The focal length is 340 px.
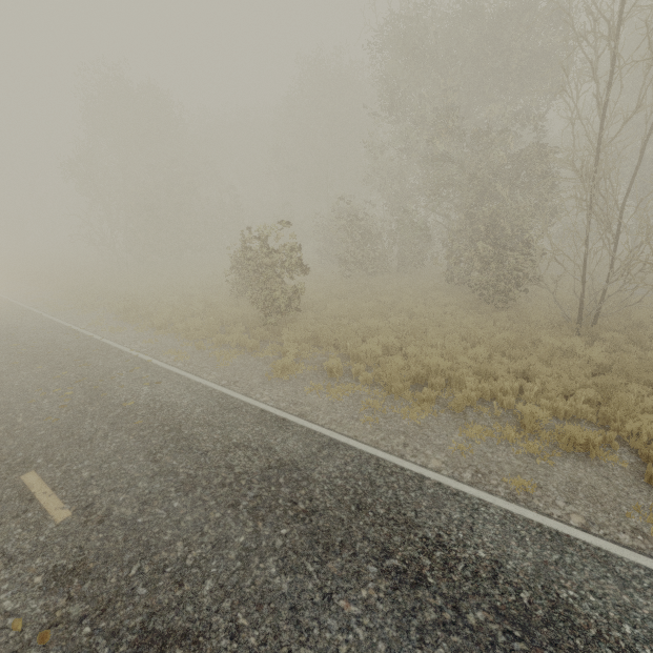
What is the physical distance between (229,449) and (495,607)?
4.30m

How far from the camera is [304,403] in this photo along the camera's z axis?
7.74 m

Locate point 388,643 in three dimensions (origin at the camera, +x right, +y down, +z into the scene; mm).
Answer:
(592, 3023, 3229)

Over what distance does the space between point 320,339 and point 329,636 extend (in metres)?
8.31

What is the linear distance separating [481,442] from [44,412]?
887 cm

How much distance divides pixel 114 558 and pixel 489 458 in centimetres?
575

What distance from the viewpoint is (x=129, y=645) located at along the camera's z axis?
325cm

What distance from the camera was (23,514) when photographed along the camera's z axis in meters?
4.68

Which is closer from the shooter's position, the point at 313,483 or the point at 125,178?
the point at 313,483

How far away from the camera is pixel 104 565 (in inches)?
157

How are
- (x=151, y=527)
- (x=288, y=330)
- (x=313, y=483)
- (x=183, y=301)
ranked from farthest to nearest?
(x=183, y=301) → (x=288, y=330) → (x=313, y=483) → (x=151, y=527)

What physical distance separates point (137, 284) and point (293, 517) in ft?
67.6

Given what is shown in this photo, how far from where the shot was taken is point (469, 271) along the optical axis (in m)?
16.1

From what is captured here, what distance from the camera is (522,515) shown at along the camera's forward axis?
183 inches

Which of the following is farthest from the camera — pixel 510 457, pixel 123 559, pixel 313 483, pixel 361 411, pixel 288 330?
pixel 288 330

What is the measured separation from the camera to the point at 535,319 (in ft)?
39.6

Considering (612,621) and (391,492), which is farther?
(391,492)

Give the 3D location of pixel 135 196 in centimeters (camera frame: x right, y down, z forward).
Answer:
(-1571, -1071, 2760)

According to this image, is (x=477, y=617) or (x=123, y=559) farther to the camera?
(x=123, y=559)

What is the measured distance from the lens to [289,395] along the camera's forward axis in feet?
26.5

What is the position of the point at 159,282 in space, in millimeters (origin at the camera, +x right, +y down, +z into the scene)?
(-10149, -2683, 20424)

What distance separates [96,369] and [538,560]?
10.2 m

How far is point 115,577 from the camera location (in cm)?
384
